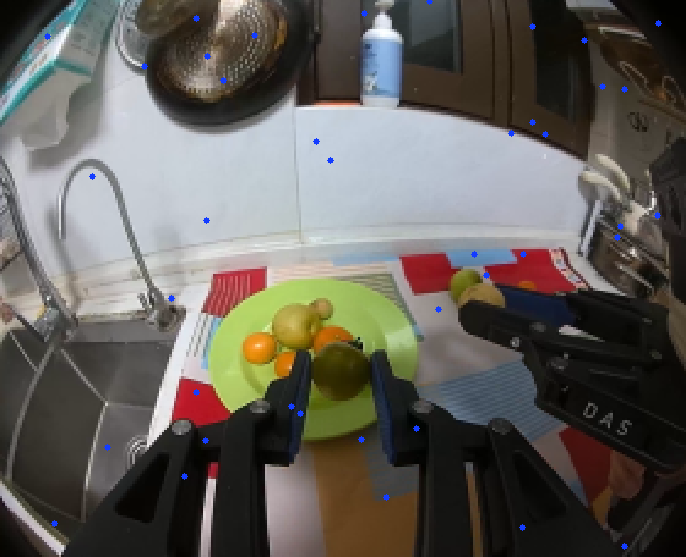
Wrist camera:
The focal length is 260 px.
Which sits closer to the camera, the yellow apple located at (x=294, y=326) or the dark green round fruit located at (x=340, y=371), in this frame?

The dark green round fruit.

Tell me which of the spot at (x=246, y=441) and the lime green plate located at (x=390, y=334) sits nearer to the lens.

The spot at (x=246, y=441).

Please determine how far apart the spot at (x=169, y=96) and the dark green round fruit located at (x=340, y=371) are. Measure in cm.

~36.0 centimetres.

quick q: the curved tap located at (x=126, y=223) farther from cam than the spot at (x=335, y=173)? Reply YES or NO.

NO.

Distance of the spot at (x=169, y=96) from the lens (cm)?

~20.6 centimetres.

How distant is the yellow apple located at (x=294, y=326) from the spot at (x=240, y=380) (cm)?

~7.8 centimetres.

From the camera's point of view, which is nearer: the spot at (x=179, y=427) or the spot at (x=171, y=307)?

The spot at (x=179, y=427).

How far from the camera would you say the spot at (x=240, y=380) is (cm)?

~23.5 centimetres.

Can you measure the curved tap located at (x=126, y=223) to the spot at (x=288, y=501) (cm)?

~34.0 centimetres.

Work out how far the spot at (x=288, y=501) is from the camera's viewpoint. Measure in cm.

~15.2 centimetres.

